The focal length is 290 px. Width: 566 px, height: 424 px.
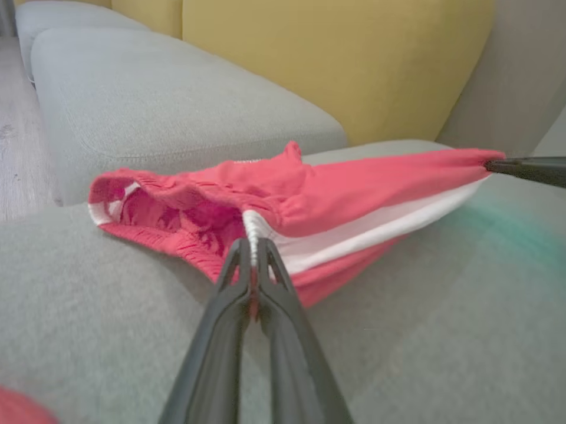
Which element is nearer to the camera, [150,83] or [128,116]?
[128,116]

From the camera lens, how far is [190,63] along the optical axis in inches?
28.36

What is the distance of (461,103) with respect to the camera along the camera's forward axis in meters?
0.825

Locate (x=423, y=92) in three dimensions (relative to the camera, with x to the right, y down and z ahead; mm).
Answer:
(306, -263, 671)

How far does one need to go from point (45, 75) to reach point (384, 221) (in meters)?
0.864

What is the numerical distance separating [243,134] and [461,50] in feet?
1.756

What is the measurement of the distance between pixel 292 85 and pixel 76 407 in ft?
2.804

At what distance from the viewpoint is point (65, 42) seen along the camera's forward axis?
76.3cm

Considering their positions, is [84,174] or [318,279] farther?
[84,174]

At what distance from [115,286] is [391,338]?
0.553 feet

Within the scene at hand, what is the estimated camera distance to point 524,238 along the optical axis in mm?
315

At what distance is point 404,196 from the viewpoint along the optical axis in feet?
0.709

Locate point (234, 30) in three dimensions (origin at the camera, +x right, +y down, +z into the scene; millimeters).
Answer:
(-164, -621, 986)

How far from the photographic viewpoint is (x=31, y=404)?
101 mm

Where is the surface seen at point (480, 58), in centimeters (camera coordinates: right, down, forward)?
(49.0, -38.5, 76.9)

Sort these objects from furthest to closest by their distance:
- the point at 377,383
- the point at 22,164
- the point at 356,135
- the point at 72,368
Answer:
1. the point at 22,164
2. the point at 356,135
3. the point at 377,383
4. the point at 72,368

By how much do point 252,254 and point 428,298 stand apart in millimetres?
165

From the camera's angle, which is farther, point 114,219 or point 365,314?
point 114,219

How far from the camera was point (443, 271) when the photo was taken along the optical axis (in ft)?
0.774

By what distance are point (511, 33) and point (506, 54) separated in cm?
4.5

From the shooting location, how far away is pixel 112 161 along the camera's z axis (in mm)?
379

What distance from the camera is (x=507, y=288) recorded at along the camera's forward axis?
0.238 meters

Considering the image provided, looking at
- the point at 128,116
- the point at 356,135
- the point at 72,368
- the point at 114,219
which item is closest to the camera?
the point at 72,368
